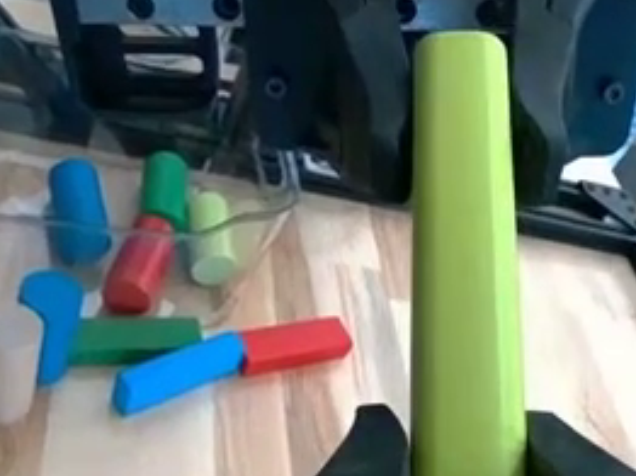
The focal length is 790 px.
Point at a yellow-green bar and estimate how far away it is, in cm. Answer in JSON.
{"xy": [467, 346], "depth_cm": 10.3}
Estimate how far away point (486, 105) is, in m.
0.117
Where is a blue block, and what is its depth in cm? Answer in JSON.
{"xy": [149, 382], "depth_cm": 42.2}
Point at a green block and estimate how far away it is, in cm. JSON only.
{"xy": [117, 341], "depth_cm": 43.7}
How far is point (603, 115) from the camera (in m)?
0.183
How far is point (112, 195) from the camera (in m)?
0.532
